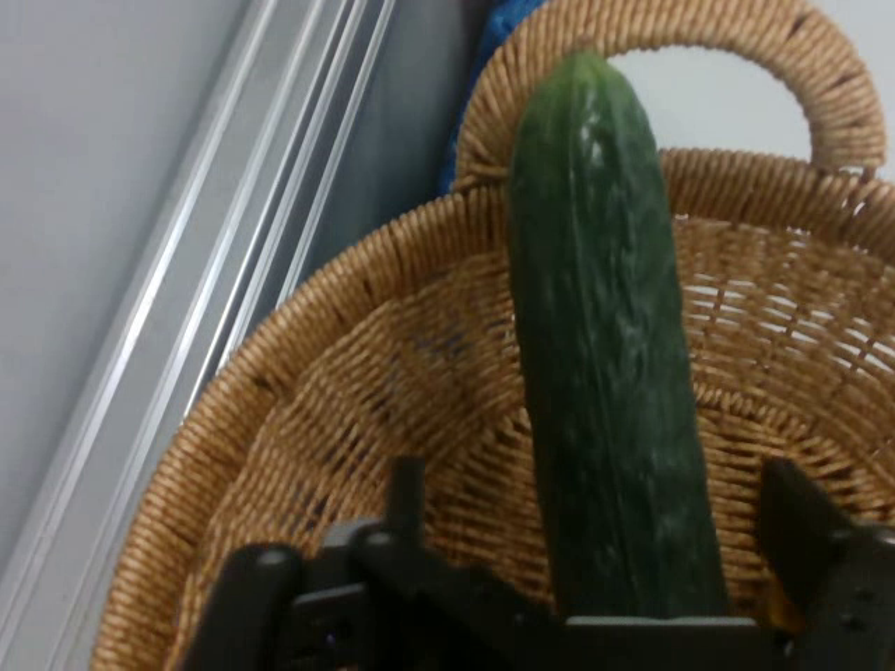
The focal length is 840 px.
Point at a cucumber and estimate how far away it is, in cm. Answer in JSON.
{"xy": [620, 462], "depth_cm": 17.8}
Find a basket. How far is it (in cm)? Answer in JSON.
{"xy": [386, 359], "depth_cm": 25.8}
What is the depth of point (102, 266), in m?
0.42
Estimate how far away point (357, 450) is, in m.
0.26
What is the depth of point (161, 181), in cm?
45.0
